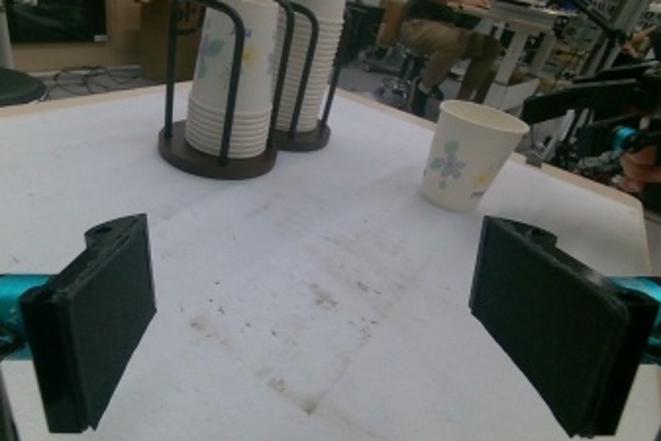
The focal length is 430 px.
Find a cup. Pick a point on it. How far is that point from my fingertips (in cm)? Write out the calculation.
Where the fingertips would meet: at (311, 263), depth ≈ 11.4 cm
Cup: at (477, 134), depth ≈ 33.4 cm
Ahead = object depth - fingertip depth = 33.4 - 11.4 = 22.0 cm
Right of the fingertips ≈ 15.0 cm
Down from the fingertips ≈ -8.7 cm
Distance = sqrt(ahead^2 + right^2 + down^2) = sqrt(22.0^2 + 15.0^2 + (-8.7)^2) = 28.0 cm
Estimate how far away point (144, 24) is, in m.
2.607
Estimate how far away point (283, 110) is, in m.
0.422
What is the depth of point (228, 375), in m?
0.195
